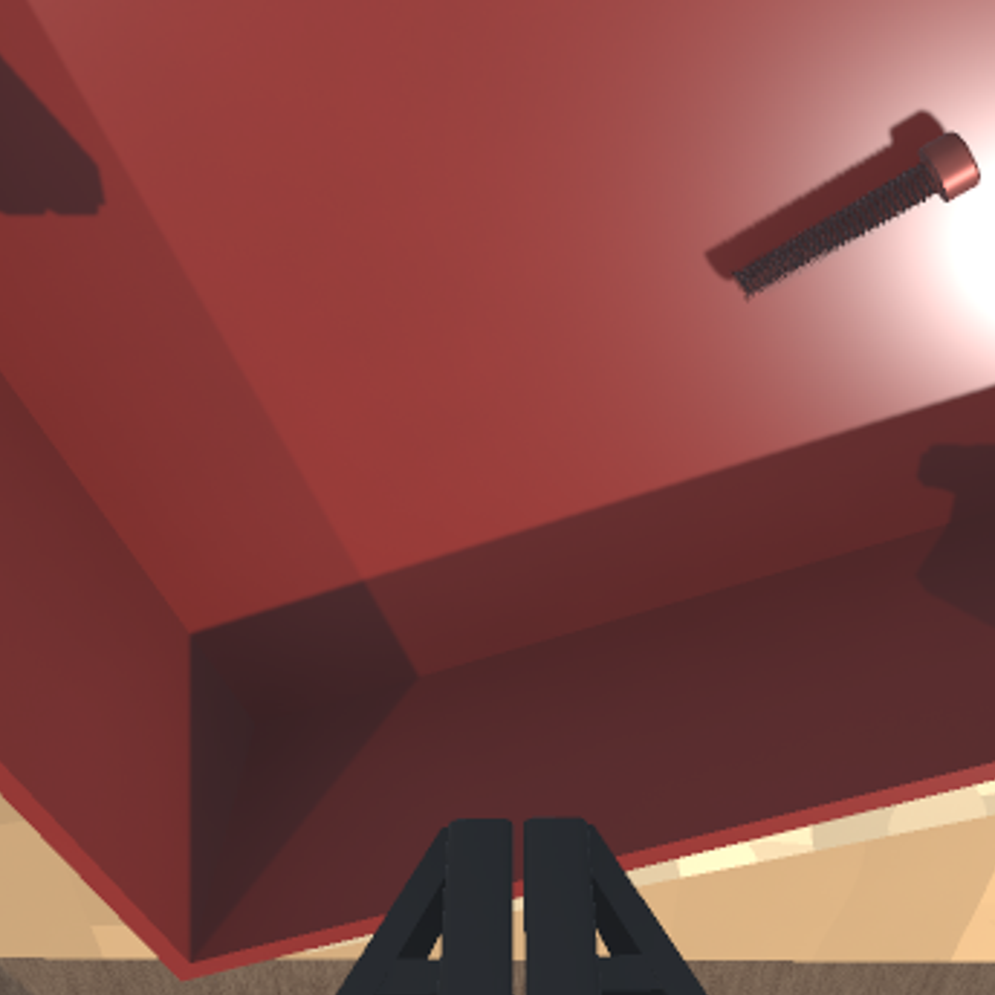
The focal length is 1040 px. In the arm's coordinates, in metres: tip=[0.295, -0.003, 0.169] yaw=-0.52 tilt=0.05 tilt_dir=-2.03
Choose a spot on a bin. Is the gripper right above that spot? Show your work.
Bin: pixel (449, 334)
Going straight down, the gripper lands at: (512, 388)
Error right in the picture: about -0.011 m
Error up in the picture: about 0.011 m
Picture right, in the arm's axes = (cos(yaw), sin(yaw)) = (cos(-0.52), sin(-0.52)) = (0.868, -0.497)
Picture up, in the arm's axes = (-sin(yaw), cos(yaw)) = (0.497, 0.868)
Move = error right * picture right + error up * picture up = -0.011 * (0.868, -0.497) + 0.011 * (0.497, 0.868) = (-0.004, 0.015) m
Goal = tip + move = (0.295, -0.003) + (-0.004, 0.015) = (0.291, 0.012) m
Distance to move = sqrt((-0.004)^2 + 0.015^2) = 0.016 m
Lined up (within 0.02 m)? 0.016 < 0.02, so yes
